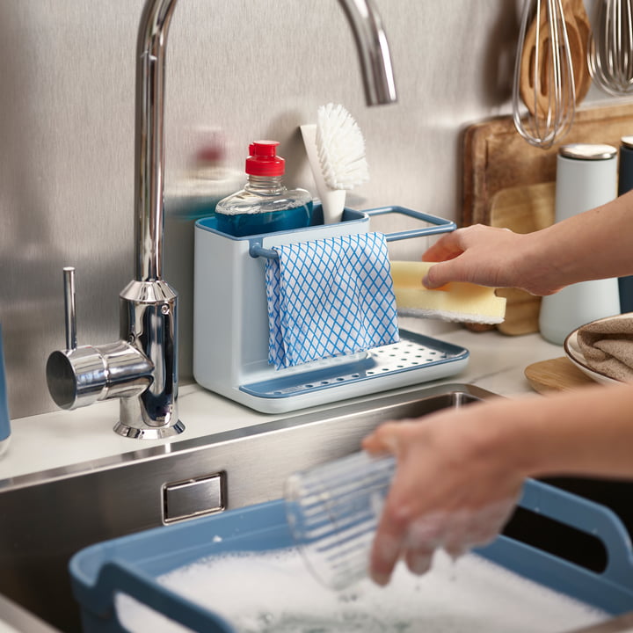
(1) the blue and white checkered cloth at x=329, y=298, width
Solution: Probably around 0.3 ft.
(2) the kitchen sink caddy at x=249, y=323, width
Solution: Probably around 0.7 ft.
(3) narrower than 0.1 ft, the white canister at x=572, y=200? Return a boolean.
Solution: False
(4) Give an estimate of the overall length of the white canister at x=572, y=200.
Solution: 0.6 ft.
